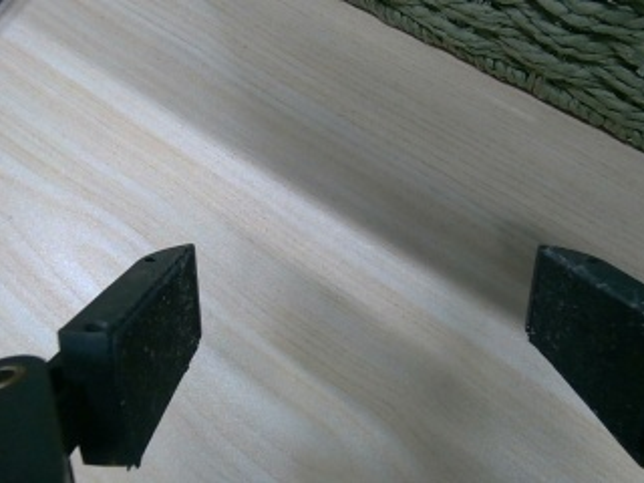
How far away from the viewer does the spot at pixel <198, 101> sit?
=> about 5.6 inches
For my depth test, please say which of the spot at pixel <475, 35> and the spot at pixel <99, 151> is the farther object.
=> the spot at pixel <99, 151>
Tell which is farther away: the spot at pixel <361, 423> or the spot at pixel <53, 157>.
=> the spot at pixel <53, 157>
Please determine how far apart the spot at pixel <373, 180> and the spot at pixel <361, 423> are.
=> about 2.7 inches
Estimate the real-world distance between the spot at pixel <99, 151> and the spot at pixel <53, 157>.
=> about 0.6 inches
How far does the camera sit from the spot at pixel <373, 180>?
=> about 5.2 inches
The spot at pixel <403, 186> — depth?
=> about 5.1 inches
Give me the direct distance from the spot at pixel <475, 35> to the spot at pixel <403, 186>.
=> about 1.8 inches
